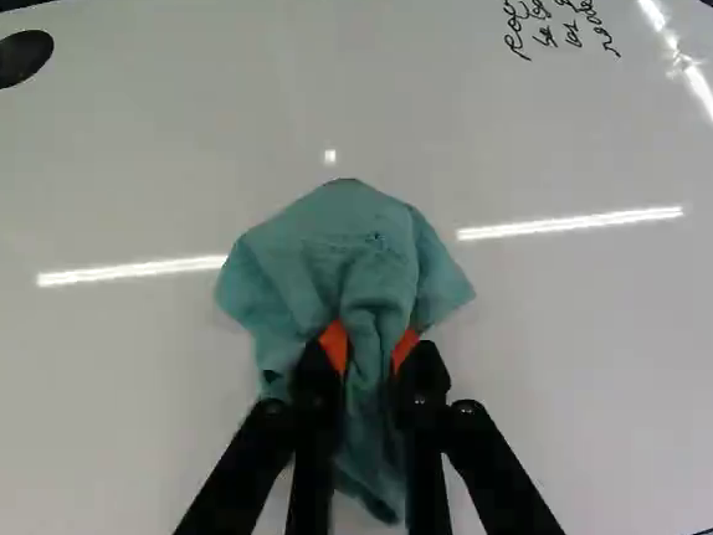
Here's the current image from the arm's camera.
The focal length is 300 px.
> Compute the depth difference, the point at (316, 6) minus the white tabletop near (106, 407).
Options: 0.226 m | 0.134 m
0.134 m
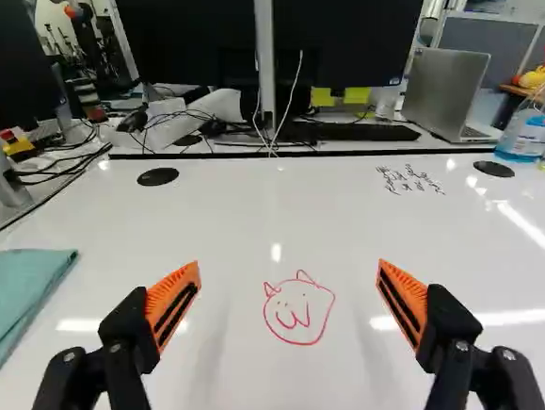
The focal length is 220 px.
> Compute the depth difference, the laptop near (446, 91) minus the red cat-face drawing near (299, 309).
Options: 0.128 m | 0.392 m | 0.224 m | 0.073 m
0.392 m
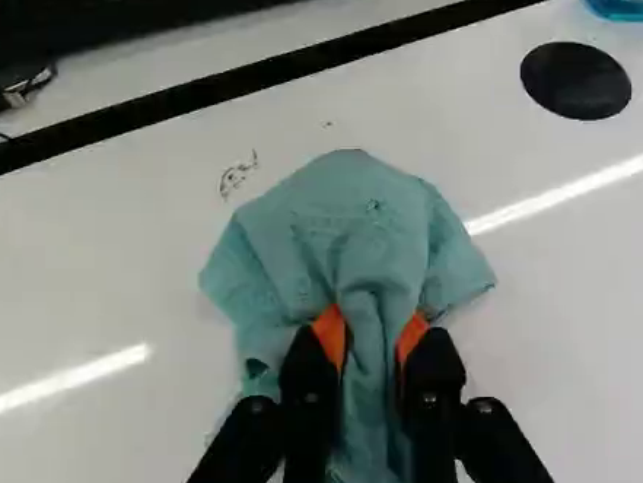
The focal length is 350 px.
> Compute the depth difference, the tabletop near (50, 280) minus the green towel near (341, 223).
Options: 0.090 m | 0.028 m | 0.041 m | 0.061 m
0.090 m
